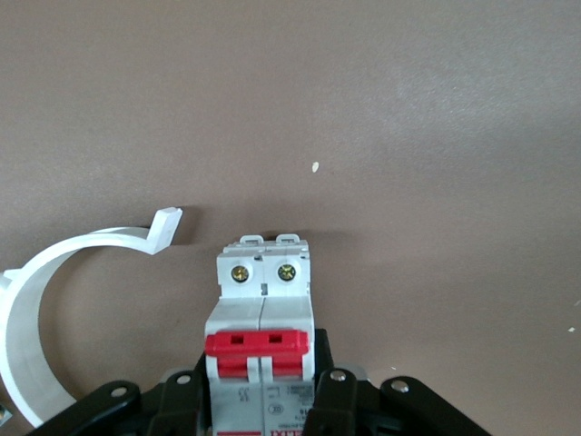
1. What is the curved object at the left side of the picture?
A white open plastic ring
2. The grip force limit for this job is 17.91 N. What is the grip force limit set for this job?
17.91 N
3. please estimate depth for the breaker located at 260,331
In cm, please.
11.5 centimetres
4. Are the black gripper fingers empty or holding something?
Holding something
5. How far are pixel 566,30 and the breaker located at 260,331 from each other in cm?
19.1 centimetres
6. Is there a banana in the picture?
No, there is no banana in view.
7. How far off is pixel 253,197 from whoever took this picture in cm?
17.7 centimetres
